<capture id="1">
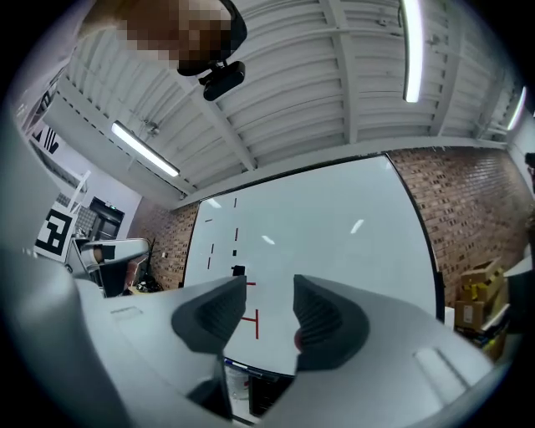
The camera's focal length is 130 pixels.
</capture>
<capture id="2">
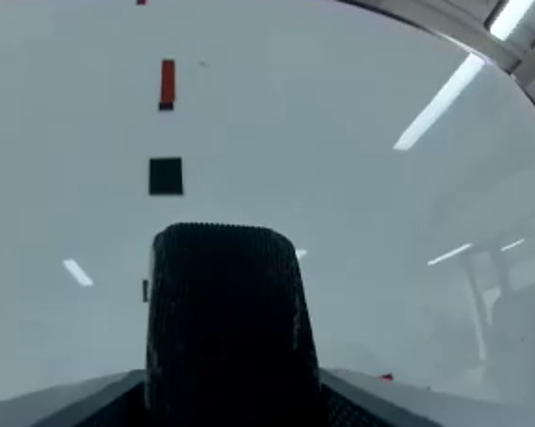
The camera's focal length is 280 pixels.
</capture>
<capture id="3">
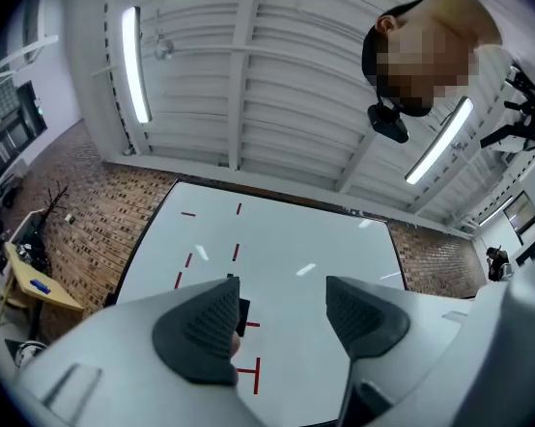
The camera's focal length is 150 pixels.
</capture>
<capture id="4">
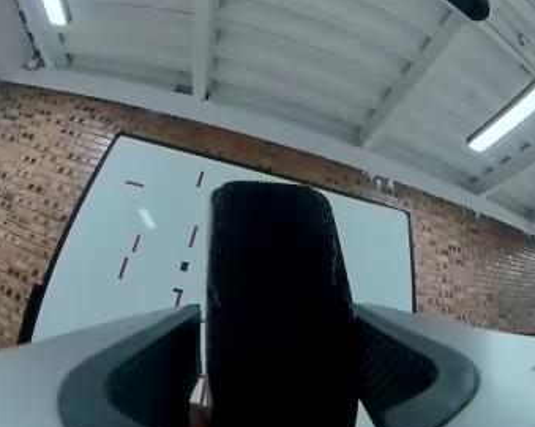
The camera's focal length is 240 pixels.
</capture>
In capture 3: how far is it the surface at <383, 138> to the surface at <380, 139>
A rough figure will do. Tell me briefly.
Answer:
Around 0.20 m.
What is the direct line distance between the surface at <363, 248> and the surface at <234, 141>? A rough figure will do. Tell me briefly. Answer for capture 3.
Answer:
~1.66 m
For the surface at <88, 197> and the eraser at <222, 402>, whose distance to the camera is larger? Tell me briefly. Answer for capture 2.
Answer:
The surface at <88, 197>.
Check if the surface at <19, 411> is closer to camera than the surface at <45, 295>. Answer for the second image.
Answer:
yep
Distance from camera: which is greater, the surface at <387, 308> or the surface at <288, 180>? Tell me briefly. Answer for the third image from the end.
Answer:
The surface at <288, 180> is the more distant one.
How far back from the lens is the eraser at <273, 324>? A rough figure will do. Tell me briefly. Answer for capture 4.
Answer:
That's 0.09 m.
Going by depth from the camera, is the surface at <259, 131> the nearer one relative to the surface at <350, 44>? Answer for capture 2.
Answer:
yep
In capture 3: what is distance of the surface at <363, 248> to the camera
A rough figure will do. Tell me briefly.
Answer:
That's 0.59 m.
